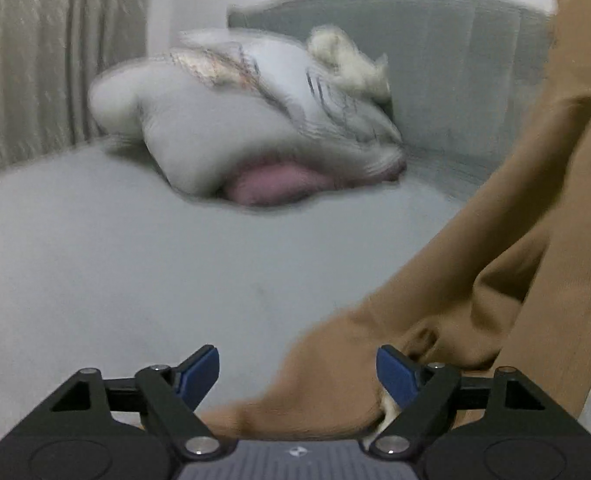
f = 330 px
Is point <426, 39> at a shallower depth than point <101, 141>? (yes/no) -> yes
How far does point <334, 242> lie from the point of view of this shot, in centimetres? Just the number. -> 52.8
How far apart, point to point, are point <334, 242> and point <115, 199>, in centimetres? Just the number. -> 48.6
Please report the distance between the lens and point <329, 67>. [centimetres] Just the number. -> 80.3
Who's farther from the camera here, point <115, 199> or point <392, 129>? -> point <392, 129>
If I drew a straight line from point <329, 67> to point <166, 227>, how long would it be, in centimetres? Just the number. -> 61.1
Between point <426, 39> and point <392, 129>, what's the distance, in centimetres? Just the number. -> 30.0
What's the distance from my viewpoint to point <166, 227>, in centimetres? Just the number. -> 54.1
